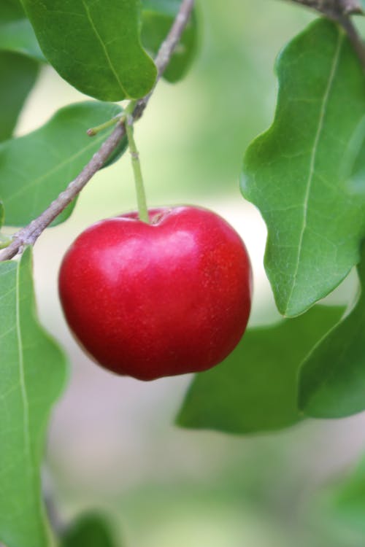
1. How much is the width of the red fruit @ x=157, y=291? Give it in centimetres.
2.1 centimetres
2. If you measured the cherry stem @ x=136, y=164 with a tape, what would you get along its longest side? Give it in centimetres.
1.3 centimetres
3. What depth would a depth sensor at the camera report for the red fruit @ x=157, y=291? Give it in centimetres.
14.3 centimetres
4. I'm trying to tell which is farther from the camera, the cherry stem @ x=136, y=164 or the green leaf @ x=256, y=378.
the green leaf
